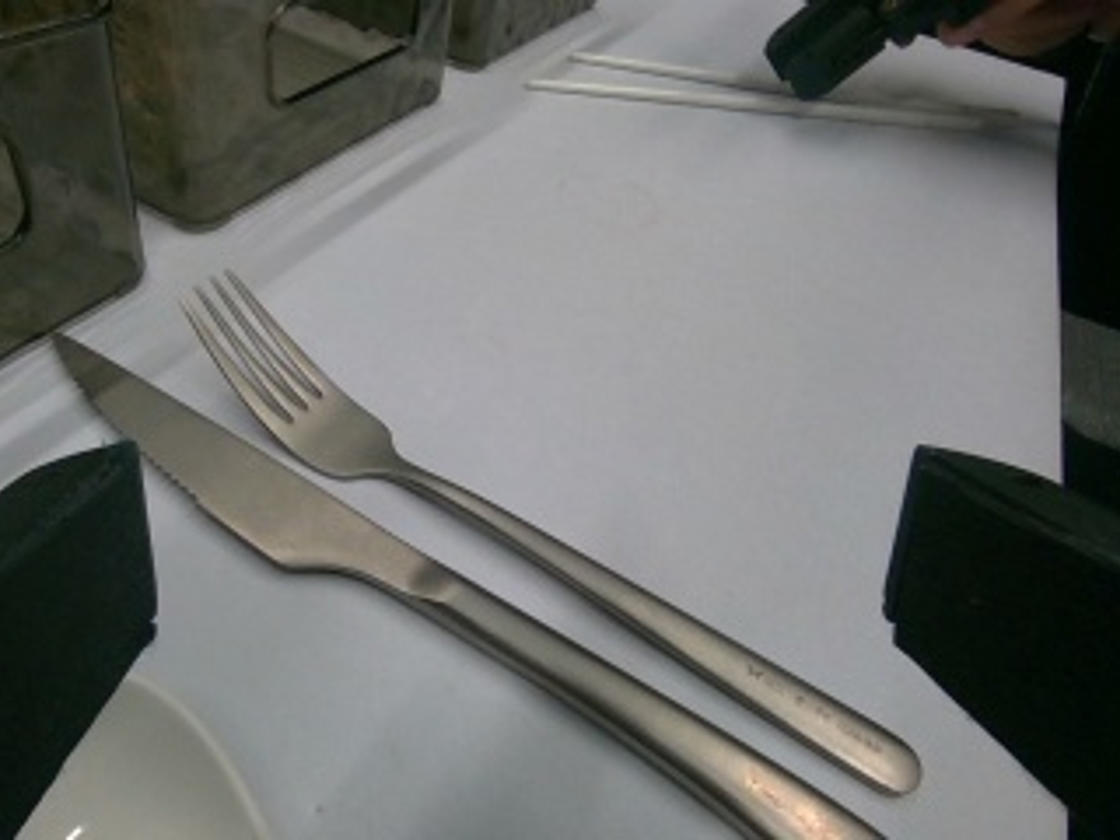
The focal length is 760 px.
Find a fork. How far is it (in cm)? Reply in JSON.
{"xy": [320, 425], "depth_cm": 19.8}
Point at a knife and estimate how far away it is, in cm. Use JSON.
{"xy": [288, 519], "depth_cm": 17.5}
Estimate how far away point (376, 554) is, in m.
0.172
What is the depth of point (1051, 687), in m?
0.068
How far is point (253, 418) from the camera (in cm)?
19.9
